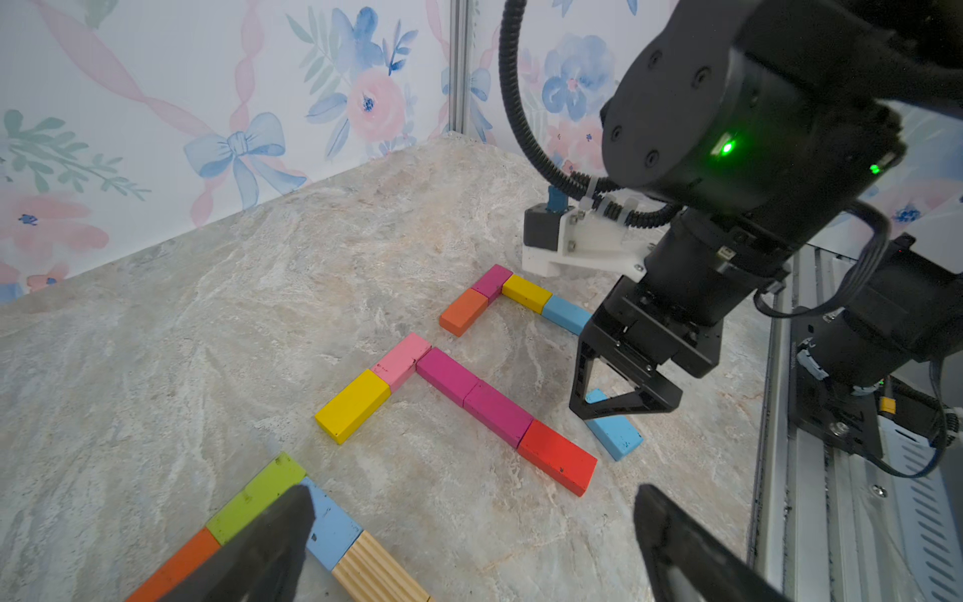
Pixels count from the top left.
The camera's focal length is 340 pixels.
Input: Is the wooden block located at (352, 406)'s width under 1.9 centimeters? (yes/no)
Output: No.
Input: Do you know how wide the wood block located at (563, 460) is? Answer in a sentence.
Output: The real width of the wood block located at (563, 460) is roughly 3.2 centimeters.
